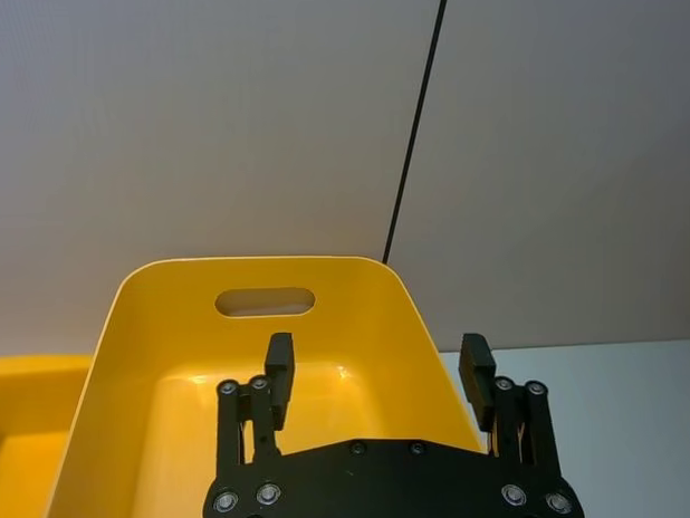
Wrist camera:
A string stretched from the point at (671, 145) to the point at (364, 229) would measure 24.8 centimeters.
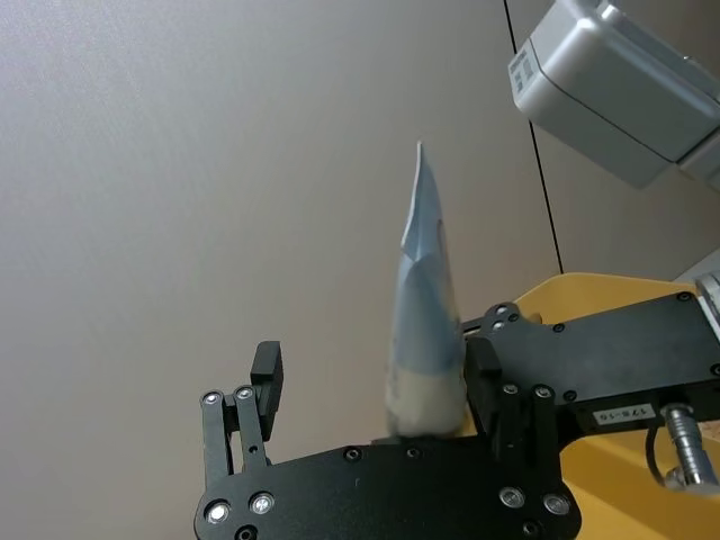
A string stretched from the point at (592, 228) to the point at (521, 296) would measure 15.0 centimeters.
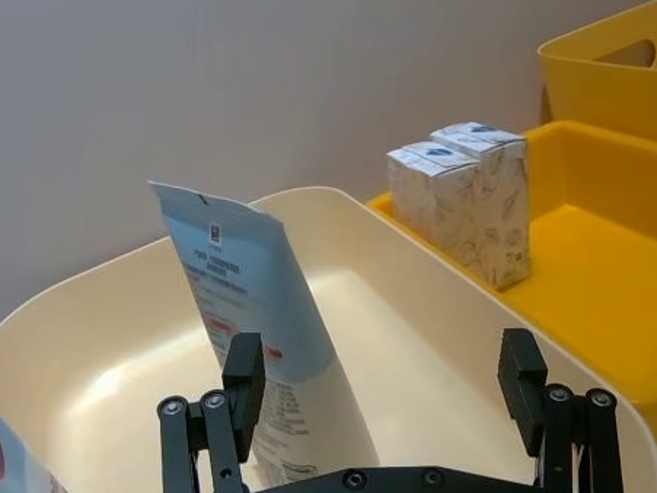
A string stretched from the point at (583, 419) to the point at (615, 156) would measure 28.9 centimeters.
